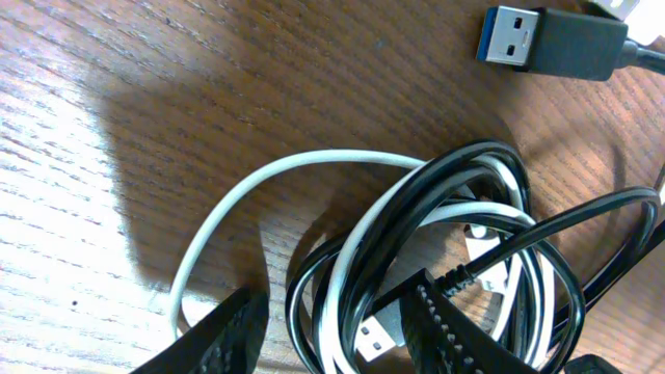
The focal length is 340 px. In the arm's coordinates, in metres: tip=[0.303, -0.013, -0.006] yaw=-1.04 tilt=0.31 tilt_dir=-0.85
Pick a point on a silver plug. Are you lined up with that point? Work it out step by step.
Silver plug: pixel (376, 338)
Where the gripper would land: (332, 307)
Gap right in the picture: about 0.014 m
Gap up in the picture: about -0.014 m
Picture right, in the arm's axes = (cos(yaw), sin(yaw)) = (cos(-1.04), sin(-1.04)) = (0.506, -0.862)
Picture up, in the arm's axes = (-sin(yaw), cos(yaw)) = (0.862, 0.506)
Move = gap right * picture right + gap up * picture up = 0.014 * (0.506, -0.862) + (-0.014) * (0.862, 0.506) = (-0.005, -0.019) m
Target = tip + move = (0.303, -0.013) + (-0.005, -0.019) = (0.298, -0.032) m
Distance to move = sqrt((-0.005)^2 + (-0.019)^2) = 0.01965 m
Lined up (within 0.02 m)? 0.01965 < 0.02, so yes
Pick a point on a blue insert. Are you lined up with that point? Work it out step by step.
Blue insert: pixel (486, 31)
Where the gripper would land: (332, 307)
Gap right in the picture: about 0.040 m
Gap up in the picture: about 0.072 m
Picture right, in the arm's axes = (cos(yaw), sin(yaw)) = (cos(-1.04), sin(-1.04)) = (0.506, -0.862)
Picture up, in the arm's axes = (-sin(yaw), cos(yaw)) = (0.862, 0.506)
Move = gap right * picture right + gap up * picture up = 0.040 * (0.506, -0.862) + 0.072 * (0.862, 0.506) = (0.082, 0.002) m
Target = tip + move = (0.303, -0.013) + (0.082, 0.002) = (0.385, -0.011) m
Distance to move = sqrt(0.082^2 + 0.002^2) = 0.082 m
Lined up (within 0.02 m)? 0.082 >= 0.02, so no
